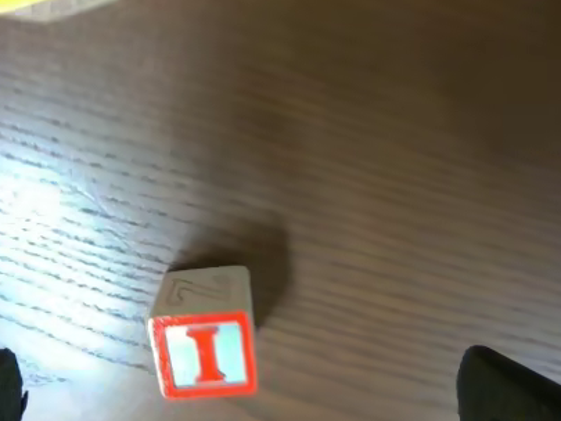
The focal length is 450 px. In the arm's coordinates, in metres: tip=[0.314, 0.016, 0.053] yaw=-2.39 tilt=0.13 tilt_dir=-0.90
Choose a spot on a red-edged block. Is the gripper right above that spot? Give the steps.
Red-edged block: at (201, 344)
Where the gripper would land: (231, 291)
Gap right in the image ≈ -0.009 m
Gap up in the image ≈ -0.014 m
Image right, in the arm's axes = (cos(yaw), sin(yaw)) = (cos(-2.39), sin(-2.39)) = (-0.731, -0.683)
Image up, in the arm's axes = (-sin(yaw), cos(yaw)) = (0.683, -0.731)
Move = gap right * image right + gap up * image up = -0.009 * (-0.731, -0.683) + (-0.014) * (0.683, -0.731) = (-0.003, 0.016) m
Target = tip + move = (0.314, 0.016) + (-0.003, 0.016) = (0.311, 0.032) m
Distance to move = sqrt((-0.003)^2 + 0.016^2) = 0.016 m
Lined up (within 0.02 m)? 0.016 < 0.02, so yes
